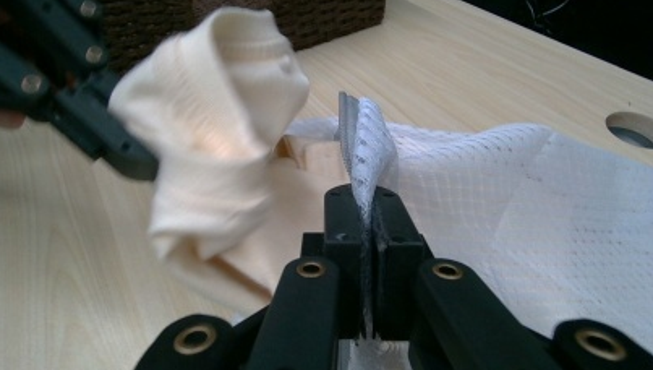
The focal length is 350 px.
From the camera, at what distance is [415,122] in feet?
1.065

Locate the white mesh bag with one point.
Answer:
(546,203)

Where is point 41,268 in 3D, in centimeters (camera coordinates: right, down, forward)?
(-19.7, 5.8, 23.9)

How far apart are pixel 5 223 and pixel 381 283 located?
0.321 metres

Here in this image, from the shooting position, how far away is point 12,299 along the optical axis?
0.741 feet

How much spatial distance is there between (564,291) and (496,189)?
0.070 meters

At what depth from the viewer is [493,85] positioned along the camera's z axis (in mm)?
360

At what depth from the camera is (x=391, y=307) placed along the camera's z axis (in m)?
0.075

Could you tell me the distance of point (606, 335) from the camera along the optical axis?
0.054 meters

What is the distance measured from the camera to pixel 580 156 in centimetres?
23.1

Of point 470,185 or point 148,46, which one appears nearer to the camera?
point 470,185

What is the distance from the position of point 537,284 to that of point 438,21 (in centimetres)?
36.2

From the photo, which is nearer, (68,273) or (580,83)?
(68,273)

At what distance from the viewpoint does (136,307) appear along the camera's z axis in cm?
21.9

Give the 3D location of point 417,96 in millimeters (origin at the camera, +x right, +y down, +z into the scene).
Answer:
(90, -88, 351)

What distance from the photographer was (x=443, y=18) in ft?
1.494

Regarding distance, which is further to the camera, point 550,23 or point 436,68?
point 550,23

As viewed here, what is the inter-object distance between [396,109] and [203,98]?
0.801 ft
